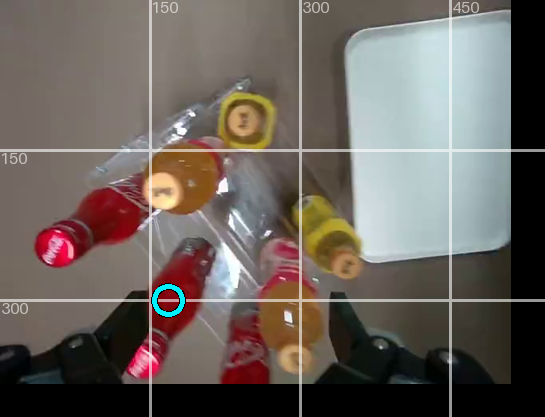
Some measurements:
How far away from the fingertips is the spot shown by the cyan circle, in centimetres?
Distance is 13.3 cm.

